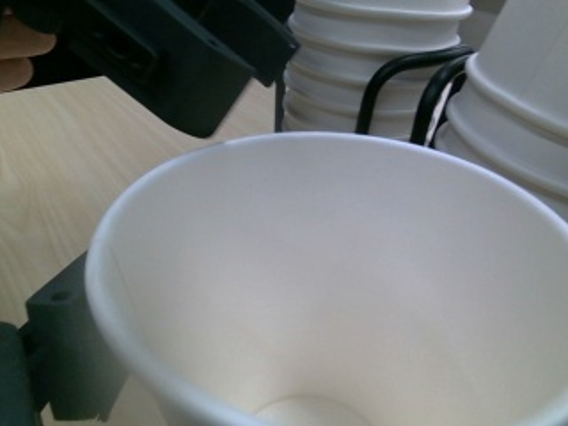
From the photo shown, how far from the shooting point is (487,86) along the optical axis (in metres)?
0.12

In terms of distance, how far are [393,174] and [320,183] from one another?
0.059ft

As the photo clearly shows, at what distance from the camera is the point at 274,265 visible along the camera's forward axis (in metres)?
0.10

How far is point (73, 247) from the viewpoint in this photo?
0.24m

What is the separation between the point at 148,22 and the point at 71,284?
0.06 m

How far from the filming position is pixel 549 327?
0.212 ft

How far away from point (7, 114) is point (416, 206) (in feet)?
1.38

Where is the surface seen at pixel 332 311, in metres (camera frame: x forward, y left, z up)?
(0.109, -0.014, -0.028)

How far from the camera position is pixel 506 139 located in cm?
12.2

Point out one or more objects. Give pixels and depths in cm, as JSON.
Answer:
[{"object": "single upright white cup", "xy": [341, 267], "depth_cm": 10.3}]

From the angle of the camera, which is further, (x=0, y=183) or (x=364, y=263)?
(x=0, y=183)

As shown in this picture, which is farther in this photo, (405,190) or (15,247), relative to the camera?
(15,247)

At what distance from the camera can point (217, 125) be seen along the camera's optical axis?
0.316ft

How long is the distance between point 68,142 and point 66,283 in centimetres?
31.6

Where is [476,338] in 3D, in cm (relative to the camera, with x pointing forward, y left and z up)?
(8.1, -4.1, -2.7)

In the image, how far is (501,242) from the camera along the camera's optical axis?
79mm

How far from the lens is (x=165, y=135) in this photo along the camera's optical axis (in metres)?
0.36

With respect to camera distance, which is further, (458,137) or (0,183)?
(0,183)
